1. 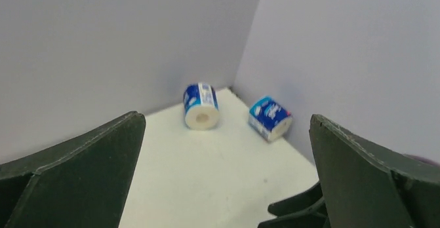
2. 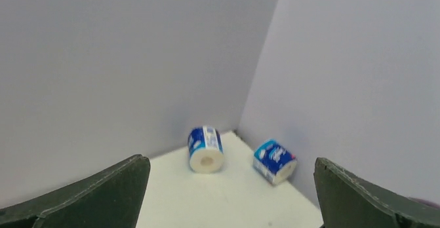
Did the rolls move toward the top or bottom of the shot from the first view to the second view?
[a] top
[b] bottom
[b] bottom

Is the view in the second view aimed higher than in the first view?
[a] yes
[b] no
[a] yes

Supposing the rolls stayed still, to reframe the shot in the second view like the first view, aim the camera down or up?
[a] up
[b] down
[b] down

